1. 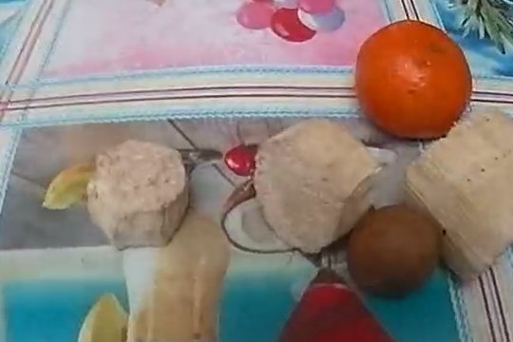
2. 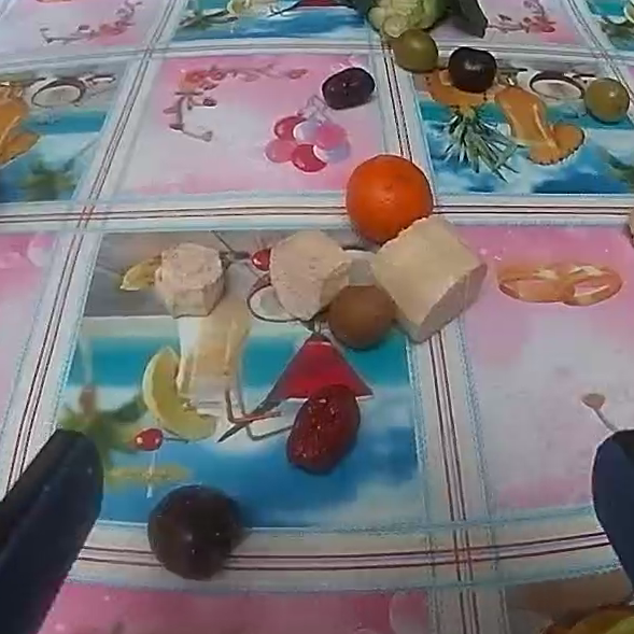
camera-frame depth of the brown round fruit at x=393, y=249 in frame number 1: 13 cm
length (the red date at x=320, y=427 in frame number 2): 3 cm
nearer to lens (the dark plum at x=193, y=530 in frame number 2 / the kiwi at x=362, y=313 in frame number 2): the dark plum
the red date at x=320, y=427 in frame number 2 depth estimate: 20 cm
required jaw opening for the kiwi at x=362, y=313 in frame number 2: 2 cm
